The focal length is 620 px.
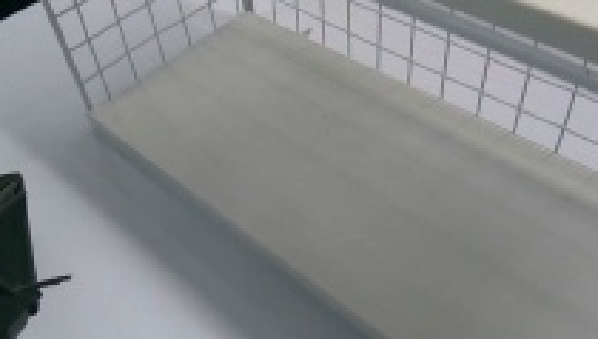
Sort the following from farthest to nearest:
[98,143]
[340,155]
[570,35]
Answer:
1. [98,143]
2. [340,155]
3. [570,35]

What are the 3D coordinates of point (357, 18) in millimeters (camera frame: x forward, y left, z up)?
(485, -45, 118)

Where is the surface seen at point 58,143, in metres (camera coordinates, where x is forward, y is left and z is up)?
(0.419, 0.166, 0.018)

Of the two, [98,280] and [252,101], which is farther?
[252,101]

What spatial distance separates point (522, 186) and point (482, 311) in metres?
0.083

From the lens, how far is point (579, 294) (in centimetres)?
29.4

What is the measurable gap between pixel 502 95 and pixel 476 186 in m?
0.095

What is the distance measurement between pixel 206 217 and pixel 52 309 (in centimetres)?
9.8

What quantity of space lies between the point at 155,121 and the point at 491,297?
233 mm

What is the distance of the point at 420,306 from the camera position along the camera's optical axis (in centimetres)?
29.7

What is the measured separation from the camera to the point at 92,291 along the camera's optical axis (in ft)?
1.106

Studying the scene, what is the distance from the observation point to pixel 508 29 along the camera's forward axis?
0.142m

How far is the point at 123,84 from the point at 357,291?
25.0 centimetres

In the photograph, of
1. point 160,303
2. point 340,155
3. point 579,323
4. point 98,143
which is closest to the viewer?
point 579,323

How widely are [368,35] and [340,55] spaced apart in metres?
0.046

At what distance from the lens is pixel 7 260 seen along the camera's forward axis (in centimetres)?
8.1

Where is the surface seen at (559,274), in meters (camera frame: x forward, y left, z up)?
(0.303, -0.125, -0.051)

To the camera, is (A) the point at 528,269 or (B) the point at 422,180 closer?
(A) the point at 528,269

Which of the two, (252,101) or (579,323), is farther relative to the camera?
(252,101)

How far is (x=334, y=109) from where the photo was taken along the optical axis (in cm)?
39.5

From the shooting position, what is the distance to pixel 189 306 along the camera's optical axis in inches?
12.83

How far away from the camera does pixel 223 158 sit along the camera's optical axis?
0.375 metres

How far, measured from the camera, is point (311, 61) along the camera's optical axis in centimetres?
43.1
